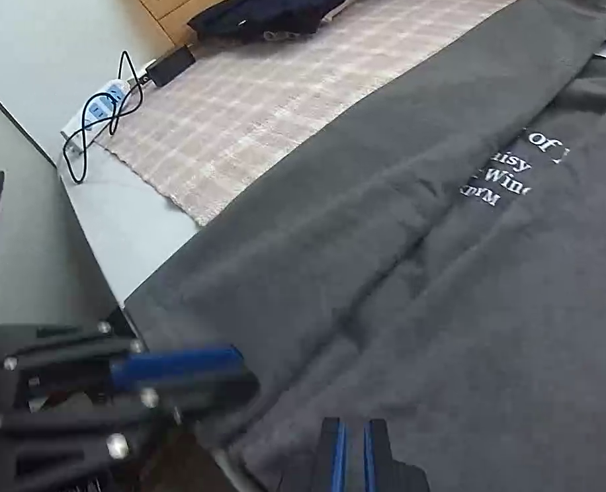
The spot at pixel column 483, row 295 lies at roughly 15 centimeters from the camera.
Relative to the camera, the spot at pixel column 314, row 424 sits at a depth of 15 centimeters.
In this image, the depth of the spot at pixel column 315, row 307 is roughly 19 centimeters.
